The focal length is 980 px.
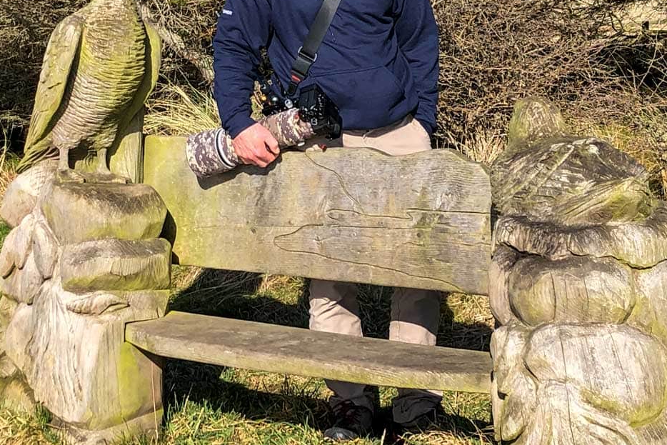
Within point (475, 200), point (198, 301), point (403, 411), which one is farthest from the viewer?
point (198, 301)

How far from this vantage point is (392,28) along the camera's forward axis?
11.7 feet

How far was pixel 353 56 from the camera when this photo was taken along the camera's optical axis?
136 inches

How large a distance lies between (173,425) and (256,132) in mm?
1253

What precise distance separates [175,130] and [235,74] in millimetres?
3142

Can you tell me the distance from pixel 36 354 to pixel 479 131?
11.8ft

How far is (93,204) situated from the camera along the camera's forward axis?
3473 millimetres

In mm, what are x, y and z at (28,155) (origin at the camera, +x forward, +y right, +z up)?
(3848, -1224, 269)

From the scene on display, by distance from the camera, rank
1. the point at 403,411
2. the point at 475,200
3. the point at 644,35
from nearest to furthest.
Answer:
the point at 475,200 < the point at 403,411 < the point at 644,35

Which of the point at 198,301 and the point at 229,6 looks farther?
the point at 198,301

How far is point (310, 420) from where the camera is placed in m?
4.05

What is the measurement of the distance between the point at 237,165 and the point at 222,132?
0.13 metres

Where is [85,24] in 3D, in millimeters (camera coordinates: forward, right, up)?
(3500, -909, 725)

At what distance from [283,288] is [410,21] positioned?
255cm

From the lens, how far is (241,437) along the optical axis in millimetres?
3825

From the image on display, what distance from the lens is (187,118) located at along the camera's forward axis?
6.61 metres

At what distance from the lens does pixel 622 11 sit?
683 cm

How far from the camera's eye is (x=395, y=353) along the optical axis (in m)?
3.11

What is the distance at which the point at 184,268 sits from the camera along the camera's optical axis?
6029 millimetres

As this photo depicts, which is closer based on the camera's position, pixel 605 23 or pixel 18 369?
pixel 18 369

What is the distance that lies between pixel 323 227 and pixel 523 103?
0.88 meters

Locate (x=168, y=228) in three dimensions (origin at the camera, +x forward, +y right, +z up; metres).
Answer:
(3.79, -0.65, -0.03)
